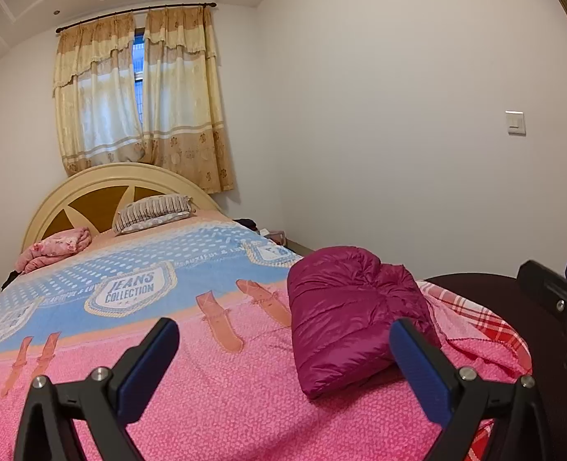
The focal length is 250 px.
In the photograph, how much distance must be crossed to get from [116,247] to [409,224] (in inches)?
65.05

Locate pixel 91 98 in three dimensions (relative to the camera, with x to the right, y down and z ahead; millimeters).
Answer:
(-1572, -1124, 1425)

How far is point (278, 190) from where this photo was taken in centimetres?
241.1

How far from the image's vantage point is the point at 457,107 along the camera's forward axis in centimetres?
85.1

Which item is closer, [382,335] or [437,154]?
[382,335]

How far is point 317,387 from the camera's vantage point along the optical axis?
10.16 inches

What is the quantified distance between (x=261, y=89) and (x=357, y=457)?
2.552 m

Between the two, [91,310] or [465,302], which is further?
[91,310]

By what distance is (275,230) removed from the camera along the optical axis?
2.483m

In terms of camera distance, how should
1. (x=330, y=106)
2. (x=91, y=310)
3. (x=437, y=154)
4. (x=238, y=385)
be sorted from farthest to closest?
(x=330, y=106)
(x=437, y=154)
(x=91, y=310)
(x=238, y=385)

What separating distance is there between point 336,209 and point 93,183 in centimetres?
188.8

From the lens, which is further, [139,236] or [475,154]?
[139,236]

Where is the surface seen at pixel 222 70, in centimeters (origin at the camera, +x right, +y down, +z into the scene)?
(-55.9, -148.9, 195.5)

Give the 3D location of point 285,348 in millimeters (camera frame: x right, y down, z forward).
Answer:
(4, 202, 401)

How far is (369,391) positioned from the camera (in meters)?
0.282

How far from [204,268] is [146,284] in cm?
20.4

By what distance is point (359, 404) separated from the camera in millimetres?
265

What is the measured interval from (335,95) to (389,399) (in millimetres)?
1666

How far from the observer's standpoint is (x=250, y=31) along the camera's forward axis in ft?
6.446

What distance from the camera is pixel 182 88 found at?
5.909ft

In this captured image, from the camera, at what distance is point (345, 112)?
1.458 meters

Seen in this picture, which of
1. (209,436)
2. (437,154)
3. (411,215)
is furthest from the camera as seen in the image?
(411,215)

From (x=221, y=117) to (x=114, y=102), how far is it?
95.4 cm
